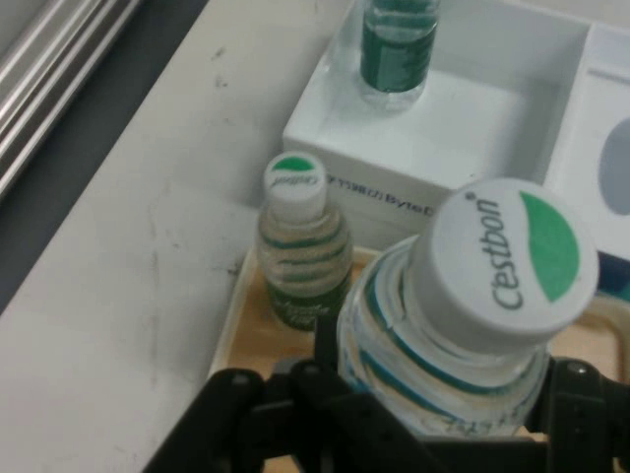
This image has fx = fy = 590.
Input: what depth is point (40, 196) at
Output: 54.6 centimeters
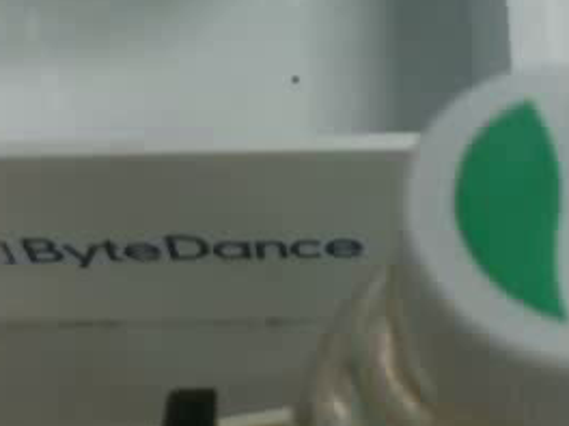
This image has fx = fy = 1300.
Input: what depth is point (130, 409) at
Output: 31.1 centimeters
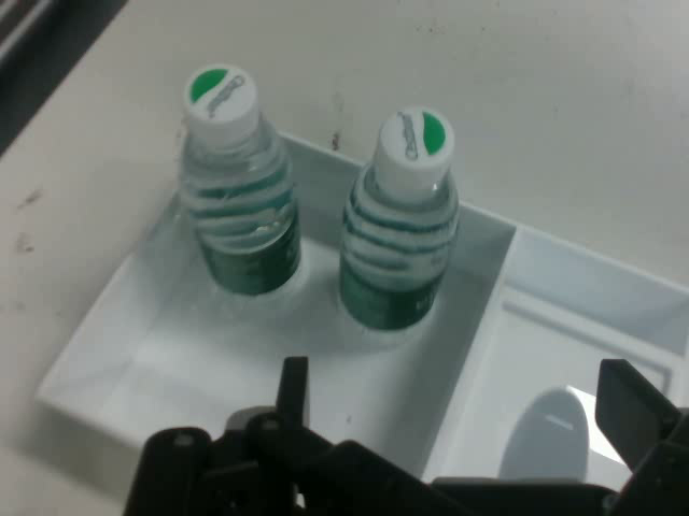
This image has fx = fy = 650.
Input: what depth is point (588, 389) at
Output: 40.1 centimeters
